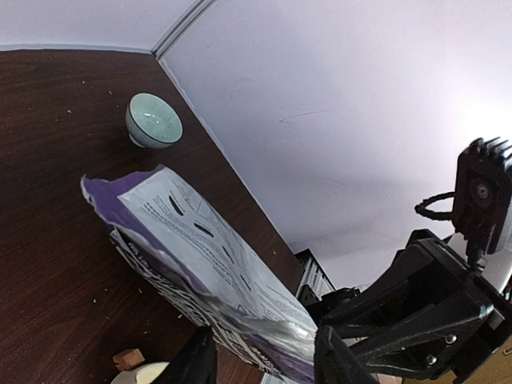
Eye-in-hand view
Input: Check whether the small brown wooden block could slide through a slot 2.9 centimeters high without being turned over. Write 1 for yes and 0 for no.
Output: 0
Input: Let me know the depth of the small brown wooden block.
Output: 21.8 centimeters
